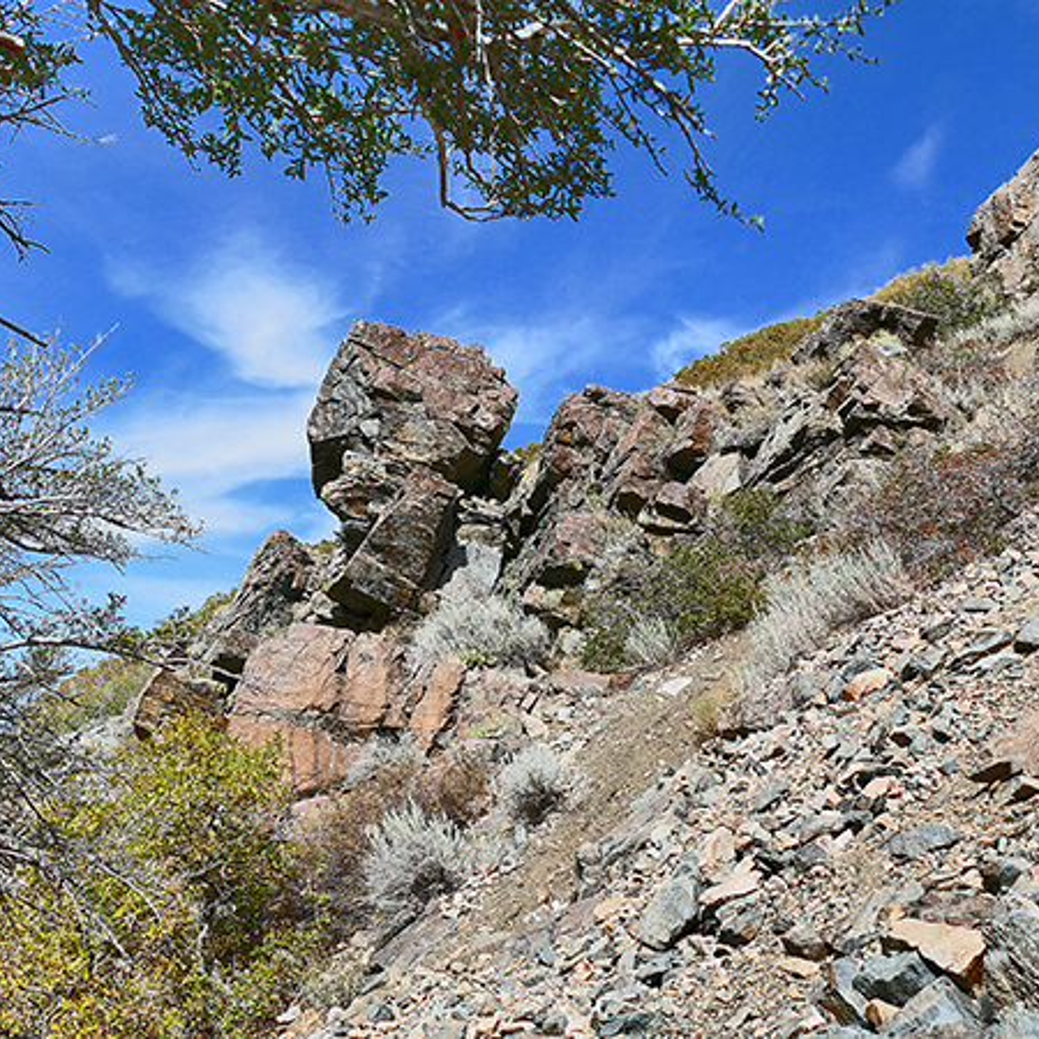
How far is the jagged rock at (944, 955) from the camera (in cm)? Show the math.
Edges: (891, 924), (979, 980)
Physical span ≈ 38.7 cm
Span in the image = √((979 − 891)² + (980 − 924)²) = 104 px
Focal length ≈ 860 px
Depth = focal length × physical span / span in the image = 860 × 38.7 / 104 = 320.0 cm
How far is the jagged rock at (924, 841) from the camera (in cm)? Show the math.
Edges: (887, 850), (957, 831)
Physical span ≈ 34.8 cm
Span in the image = √((957 − 887)² + (850 − 831)²) = 73 px
Depth = focal length × physical span / span in the image = 860 × 34.8 / 73 = 410.0 cm
